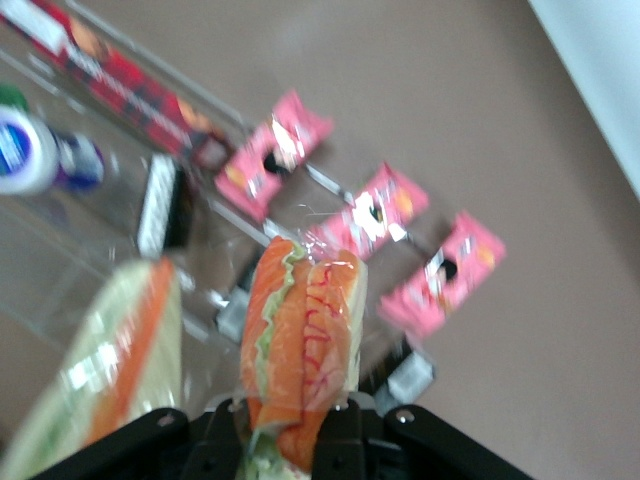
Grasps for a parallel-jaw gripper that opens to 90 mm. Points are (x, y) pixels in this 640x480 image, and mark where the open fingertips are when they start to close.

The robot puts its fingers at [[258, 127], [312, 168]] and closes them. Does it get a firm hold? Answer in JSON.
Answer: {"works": true}

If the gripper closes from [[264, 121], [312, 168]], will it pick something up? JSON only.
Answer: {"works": true}

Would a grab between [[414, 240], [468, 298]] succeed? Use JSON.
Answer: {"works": true}

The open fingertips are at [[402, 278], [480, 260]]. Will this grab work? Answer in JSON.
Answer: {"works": false, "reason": "too_narrow"}

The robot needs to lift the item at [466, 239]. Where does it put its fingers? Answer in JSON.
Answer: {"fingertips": [[413, 241], [466, 300]]}

